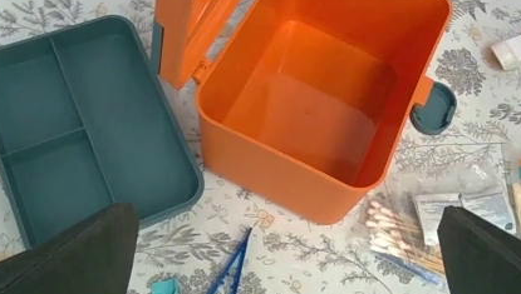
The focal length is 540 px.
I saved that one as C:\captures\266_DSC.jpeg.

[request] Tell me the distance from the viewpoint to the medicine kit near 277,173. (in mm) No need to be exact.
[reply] 433 mm
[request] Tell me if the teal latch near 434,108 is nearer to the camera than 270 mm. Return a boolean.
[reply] false
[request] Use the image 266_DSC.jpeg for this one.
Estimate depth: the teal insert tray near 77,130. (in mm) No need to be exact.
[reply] 499 mm
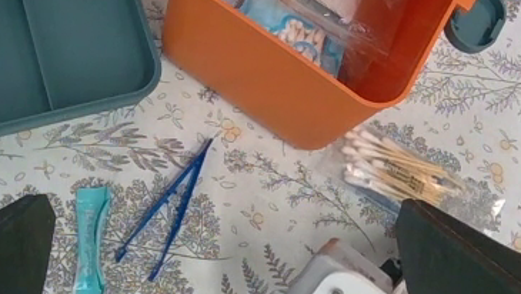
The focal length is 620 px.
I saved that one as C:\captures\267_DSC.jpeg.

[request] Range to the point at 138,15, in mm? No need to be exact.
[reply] 430 mm
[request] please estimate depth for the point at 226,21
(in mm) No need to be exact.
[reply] 348 mm
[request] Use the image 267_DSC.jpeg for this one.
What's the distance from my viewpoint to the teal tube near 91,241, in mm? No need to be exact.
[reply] 401 mm
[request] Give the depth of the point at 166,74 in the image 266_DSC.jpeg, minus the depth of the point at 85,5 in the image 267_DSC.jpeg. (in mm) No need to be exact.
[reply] -64 mm
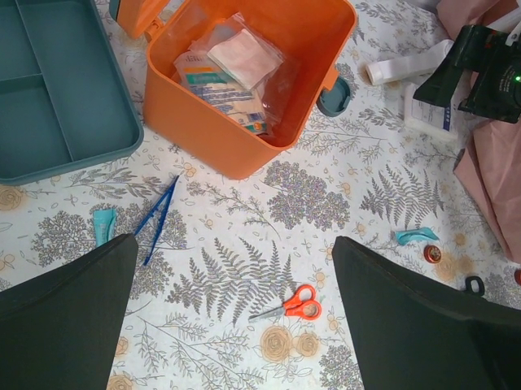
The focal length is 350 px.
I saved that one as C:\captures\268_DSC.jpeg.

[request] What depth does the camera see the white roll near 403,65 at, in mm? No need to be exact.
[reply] 567 mm
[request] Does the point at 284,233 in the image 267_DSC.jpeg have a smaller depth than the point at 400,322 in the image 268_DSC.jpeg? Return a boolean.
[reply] false
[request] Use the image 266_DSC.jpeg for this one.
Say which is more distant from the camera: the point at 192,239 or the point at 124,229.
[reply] the point at 192,239
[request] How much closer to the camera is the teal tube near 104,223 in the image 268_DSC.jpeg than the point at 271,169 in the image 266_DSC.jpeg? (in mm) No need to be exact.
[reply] 71 mm
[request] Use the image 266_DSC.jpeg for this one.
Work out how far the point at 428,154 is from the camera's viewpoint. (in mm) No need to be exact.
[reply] 550 mm
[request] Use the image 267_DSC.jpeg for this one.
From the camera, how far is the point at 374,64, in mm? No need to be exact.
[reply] 467 mm
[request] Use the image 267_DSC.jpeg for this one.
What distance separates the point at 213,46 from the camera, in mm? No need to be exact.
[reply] 387 mm
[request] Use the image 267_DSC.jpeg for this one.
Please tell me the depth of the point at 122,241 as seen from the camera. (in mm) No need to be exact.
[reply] 410 mm
